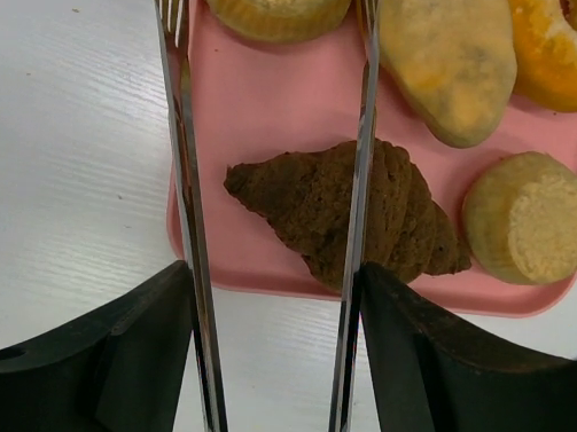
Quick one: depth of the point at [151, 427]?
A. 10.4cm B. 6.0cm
A
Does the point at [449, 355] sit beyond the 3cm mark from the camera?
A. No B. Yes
B
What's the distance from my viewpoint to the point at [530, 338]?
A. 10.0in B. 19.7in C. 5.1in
A
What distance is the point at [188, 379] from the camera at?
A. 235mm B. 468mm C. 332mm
A
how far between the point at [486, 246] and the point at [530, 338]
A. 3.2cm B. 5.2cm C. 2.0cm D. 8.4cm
D
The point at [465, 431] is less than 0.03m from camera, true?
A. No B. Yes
A
